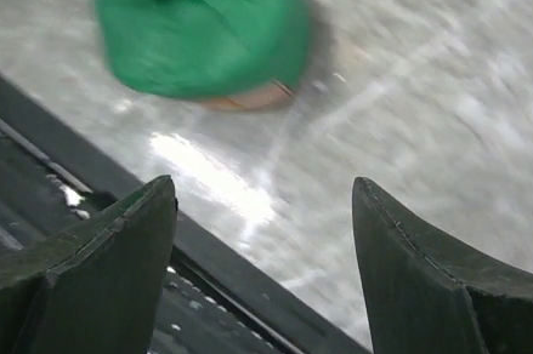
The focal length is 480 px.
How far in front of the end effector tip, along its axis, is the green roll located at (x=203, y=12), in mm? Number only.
116

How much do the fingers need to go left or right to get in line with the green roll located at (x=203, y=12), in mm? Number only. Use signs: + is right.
-33

